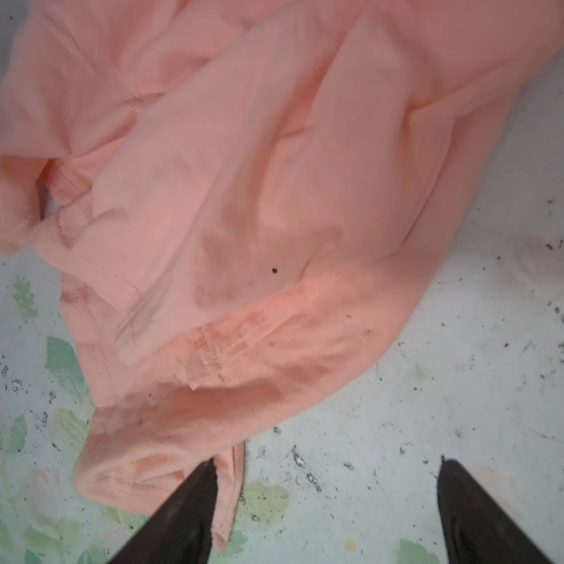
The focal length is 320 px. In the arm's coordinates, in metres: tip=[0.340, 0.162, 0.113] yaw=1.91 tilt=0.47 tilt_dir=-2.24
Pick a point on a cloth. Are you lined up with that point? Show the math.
Cloth: at (256, 147)
Where the gripper would land: (369, 370)
Error right in the picture ~ -0.051 m
Error up in the picture ~ 0.113 m
Picture right, in the arm's axes = (cos(yaw), sin(yaw)) = (cos(1.91), sin(1.91)) = (-0.333, 0.943)
Picture up, in the arm's axes = (-sin(yaw), cos(yaw)) = (-0.943, -0.333)
Move = error right * picture right + error up * picture up = -0.051 * (-0.333, 0.943) + 0.113 * (-0.943, -0.333) = (-0.090, -0.086) m
Goal = tip + move = (0.340, 0.162) + (-0.090, -0.086) = (0.250, 0.076) m
Distance to move = sqrt((-0.090)**2 + (-0.086)**2) = 0.124 m
Lined up (within 0.02 m)? 0.124 >= 0.02, so no
